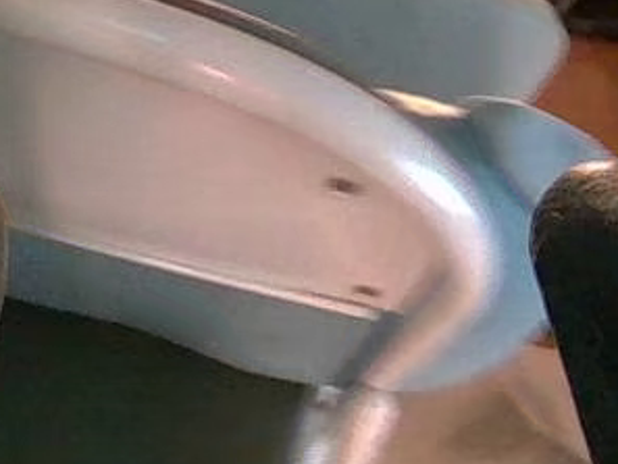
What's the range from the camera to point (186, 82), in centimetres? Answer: About 24.3 cm
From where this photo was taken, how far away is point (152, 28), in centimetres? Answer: About 23.3 cm
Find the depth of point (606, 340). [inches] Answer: About 3.4 in
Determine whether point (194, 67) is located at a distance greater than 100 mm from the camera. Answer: Yes
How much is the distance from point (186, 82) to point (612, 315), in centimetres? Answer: About 17.8 cm
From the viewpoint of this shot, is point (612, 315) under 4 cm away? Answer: No
